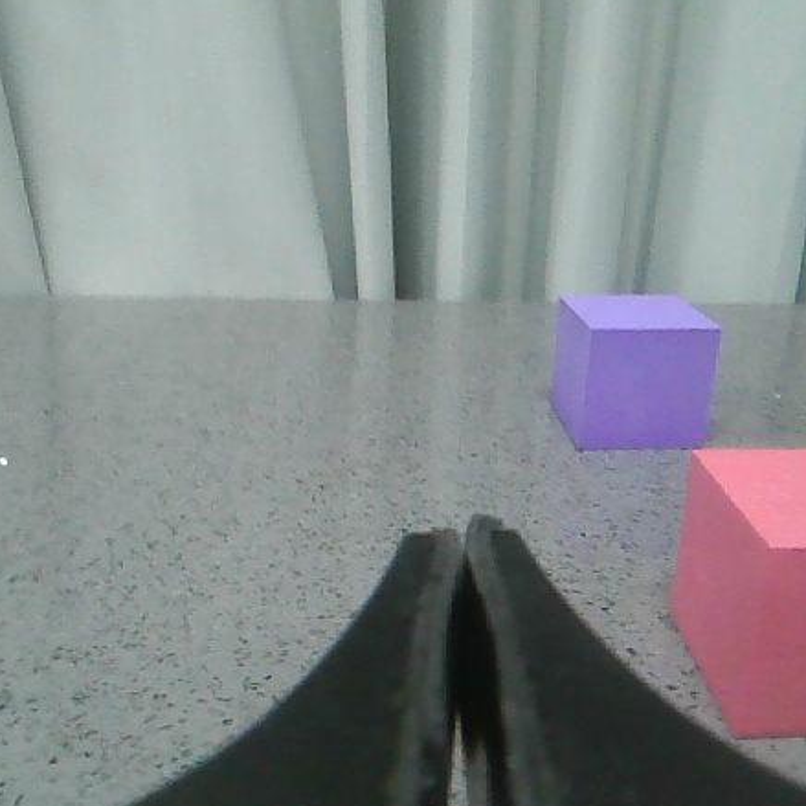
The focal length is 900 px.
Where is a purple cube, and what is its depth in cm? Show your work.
Position in the image: (634, 353)
Edge pixels: (555, 372), (715, 372)
Size in pixels = 715 - 555 = 160 px
Physical size ≈ 7.7 cm
Depth = focal length × physical size / size in pixels = 900 × 7.7 / 160 = 43.3 cm
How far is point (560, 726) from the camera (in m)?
0.071
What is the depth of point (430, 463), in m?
0.398
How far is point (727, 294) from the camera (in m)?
0.692
